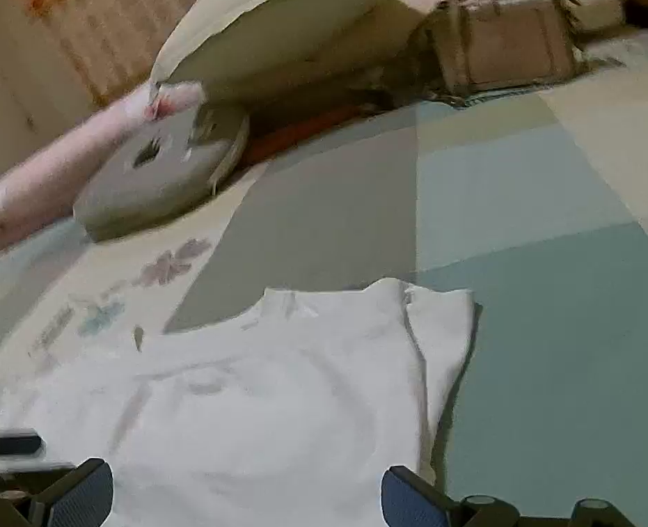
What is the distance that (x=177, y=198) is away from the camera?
2.452ft

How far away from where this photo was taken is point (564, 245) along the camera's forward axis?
340 millimetres

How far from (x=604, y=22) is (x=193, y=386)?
33.96 inches

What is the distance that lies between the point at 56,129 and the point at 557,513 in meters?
3.18

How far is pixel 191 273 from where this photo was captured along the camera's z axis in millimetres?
563

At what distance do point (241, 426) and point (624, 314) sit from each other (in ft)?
0.77

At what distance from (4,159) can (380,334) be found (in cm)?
268.8

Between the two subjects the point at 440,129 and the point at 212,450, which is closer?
the point at 212,450

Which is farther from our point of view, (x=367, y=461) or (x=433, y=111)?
(x=433, y=111)

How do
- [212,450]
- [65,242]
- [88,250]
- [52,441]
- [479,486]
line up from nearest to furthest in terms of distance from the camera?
1. [479,486]
2. [212,450]
3. [52,441]
4. [88,250]
5. [65,242]

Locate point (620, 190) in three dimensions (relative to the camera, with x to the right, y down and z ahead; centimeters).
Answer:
(24.2, -6.8, 37.0)

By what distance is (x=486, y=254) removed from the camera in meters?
0.37

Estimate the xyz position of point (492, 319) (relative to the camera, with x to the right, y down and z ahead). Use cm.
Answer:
(10.5, 3.2, 30.7)

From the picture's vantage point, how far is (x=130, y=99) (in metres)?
1.00

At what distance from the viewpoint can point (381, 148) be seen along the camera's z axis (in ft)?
2.12

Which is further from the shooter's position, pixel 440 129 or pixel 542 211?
pixel 440 129

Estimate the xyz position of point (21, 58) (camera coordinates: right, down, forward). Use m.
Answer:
(-1.726, -1.315, 2.550)

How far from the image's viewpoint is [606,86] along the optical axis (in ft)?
1.86

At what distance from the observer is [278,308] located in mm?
395

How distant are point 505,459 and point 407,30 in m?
0.75

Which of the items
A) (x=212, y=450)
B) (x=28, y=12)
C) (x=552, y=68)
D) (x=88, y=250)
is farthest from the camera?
(x=28, y=12)

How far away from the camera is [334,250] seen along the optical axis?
1.524ft

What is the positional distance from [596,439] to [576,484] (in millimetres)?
26
